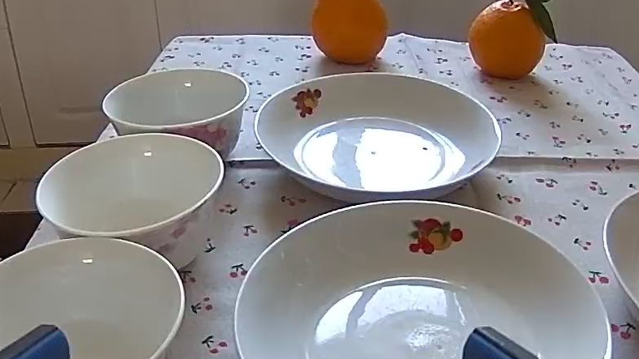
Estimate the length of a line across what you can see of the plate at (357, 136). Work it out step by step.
Actual size ≈ 17.9 cm
Edges: (258, 141), (500, 131)
Apparent size = √((500 - 258)² + (141 - 131)²) = 242 px
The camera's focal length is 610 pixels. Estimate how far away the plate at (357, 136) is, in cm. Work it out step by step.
Depth = focal length · actual size / apparent size = 610 · 17.9 / 242 = 45.1 cm
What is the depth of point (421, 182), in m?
0.42
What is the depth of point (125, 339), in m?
0.28
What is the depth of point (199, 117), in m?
0.48
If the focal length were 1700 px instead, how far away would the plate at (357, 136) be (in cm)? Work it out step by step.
Depth = focal length · actual size / apparent size = 1700 · 17.9 / 242 = 125.7 cm
